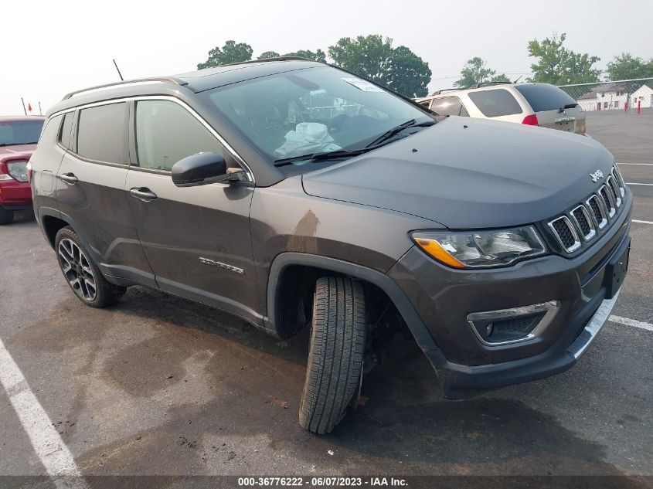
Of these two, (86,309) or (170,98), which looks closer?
(170,98)

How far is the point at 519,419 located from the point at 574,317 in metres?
0.69

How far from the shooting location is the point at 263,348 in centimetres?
362

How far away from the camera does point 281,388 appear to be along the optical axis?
3.13m

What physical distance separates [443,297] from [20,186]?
807 cm

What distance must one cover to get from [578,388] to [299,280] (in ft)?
5.14

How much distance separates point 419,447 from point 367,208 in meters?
1.15

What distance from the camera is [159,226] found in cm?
330

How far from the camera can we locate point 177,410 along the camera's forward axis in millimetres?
3047

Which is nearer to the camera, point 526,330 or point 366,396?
point 526,330

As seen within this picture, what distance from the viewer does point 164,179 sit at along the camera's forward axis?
3.24 m

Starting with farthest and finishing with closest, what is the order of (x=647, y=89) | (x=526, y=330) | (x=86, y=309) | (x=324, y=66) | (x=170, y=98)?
(x=647, y=89) → (x=86, y=309) → (x=324, y=66) → (x=170, y=98) → (x=526, y=330)

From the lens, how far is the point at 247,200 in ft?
9.05

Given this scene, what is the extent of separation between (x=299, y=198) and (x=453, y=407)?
1341 millimetres

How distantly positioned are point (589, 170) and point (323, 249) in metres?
1.34

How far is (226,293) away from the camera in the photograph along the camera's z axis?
121 inches

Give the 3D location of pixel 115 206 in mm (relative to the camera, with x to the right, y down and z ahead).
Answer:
(-1399, -251, 3619)

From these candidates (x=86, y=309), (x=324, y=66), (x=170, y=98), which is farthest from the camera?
(x=86, y=309)

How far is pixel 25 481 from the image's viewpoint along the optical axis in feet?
8.55

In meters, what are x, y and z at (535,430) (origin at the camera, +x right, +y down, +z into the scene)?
(0.99, 0.88, 2.58)

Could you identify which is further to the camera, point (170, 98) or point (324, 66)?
point (324, 66)

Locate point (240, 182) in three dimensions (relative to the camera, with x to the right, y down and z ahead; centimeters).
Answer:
(-44, -32, 281)

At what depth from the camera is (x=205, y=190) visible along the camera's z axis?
2969 millimetres
